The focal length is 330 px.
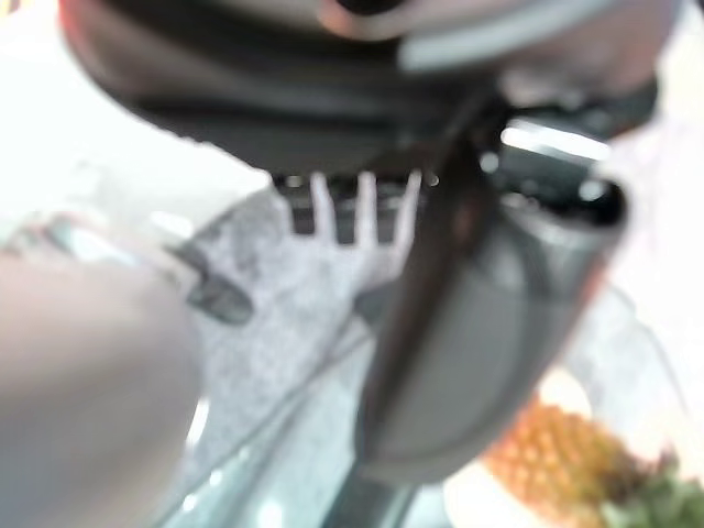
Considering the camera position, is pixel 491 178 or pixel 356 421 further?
pixel 356 421

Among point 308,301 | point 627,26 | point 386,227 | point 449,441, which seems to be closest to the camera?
point 627,26

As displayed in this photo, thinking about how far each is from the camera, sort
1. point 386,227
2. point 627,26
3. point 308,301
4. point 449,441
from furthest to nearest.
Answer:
1. point 308,301
2. point 386,227
3. point 449,441
4. point 627,26

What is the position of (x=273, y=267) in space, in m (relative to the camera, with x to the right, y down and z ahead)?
(-0.168, -0.018, 0.580)

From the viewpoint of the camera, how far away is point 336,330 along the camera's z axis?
24.31 inches

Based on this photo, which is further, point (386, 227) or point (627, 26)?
point (386, 227)

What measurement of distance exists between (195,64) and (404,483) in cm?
9.0

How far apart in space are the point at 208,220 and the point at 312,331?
258 millimetres

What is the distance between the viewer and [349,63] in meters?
0.043

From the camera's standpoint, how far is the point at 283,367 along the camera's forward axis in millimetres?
589

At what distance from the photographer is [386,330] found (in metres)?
0.067

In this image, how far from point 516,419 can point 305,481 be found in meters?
0.619

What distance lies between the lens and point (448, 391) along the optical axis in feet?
0.199

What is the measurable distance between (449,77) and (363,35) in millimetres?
12

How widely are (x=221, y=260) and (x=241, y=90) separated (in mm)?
553

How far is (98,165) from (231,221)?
19.2 centimetres

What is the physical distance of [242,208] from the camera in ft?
1.834

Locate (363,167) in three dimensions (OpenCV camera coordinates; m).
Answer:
(-0.001, -0.021, 0.064)

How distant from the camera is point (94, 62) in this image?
49 millimetres

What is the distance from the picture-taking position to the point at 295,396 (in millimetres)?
579

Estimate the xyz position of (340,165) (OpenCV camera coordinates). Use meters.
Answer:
(-0.005, -0.022, 0.063)

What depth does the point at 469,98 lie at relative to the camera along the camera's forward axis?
0.149 ft
